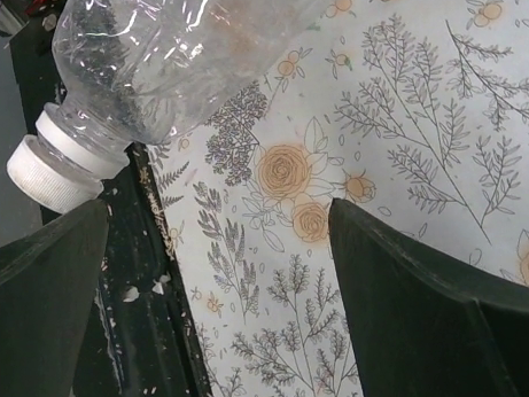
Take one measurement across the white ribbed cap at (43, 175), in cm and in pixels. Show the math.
True size ≈ 2.7 cm
Endpoints: (12, 154), (83, 202)
Size in the image = √((83 - 12)² + (202 - 154)²) = 86 px
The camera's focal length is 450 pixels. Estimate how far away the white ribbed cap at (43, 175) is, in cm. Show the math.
Distance = focal length × true size / size in the image = 450 × 2.7 / 86 = 14.1 cm
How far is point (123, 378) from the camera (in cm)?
36.4
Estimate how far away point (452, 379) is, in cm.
7.1
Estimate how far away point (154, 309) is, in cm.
36.3
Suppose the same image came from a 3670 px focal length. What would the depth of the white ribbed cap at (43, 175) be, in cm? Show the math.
Distance = focal length × true size / size in the image = 3670 × 2.7 / 86 = 115.2 cm
